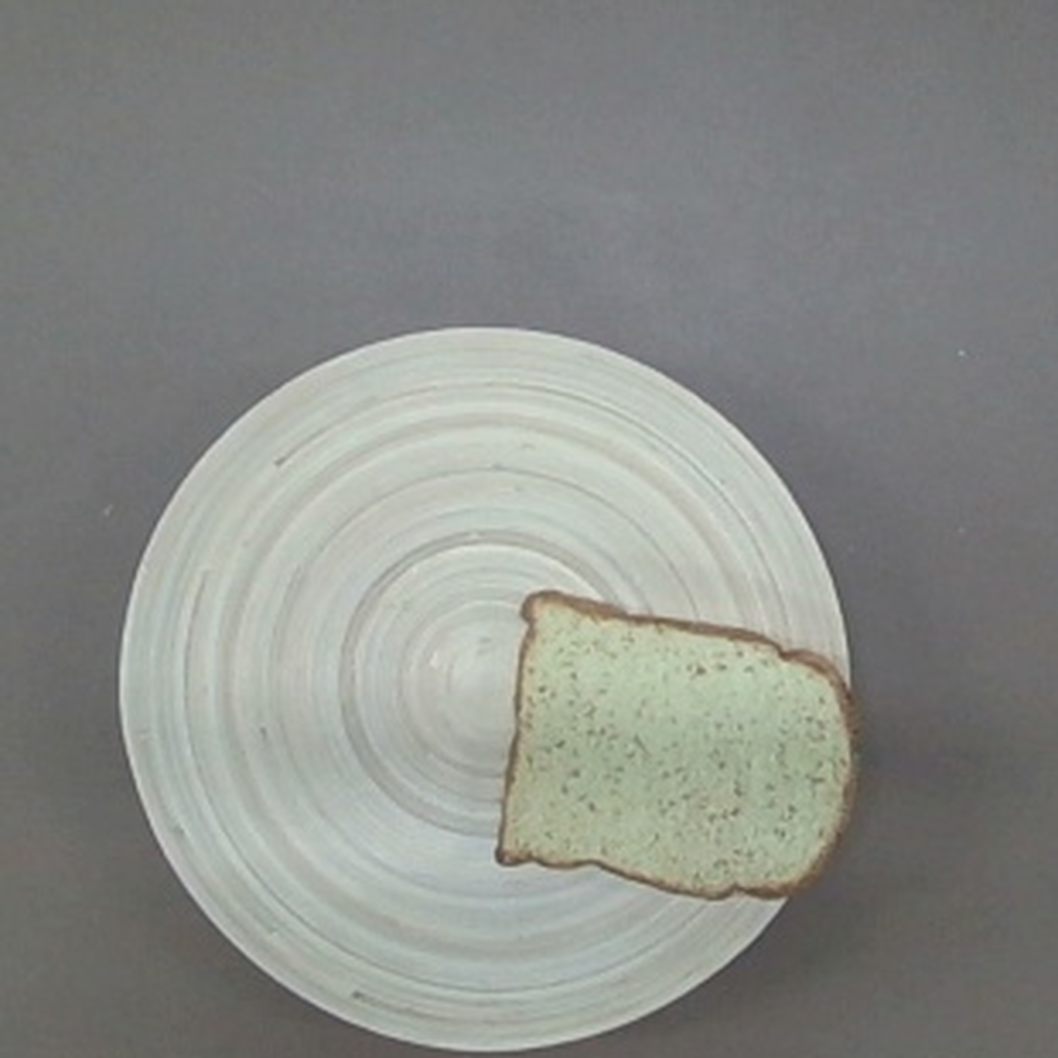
Prompt: To hold on to the plate at pixel <322, 629> for as long as possible while panning, which way should the camera go, right or left?
Response: Left.

Prompt: To drop the plate at pixel <322, 629> out of the shot soonest, which way should the camera pan, right or left?
Response: Right.

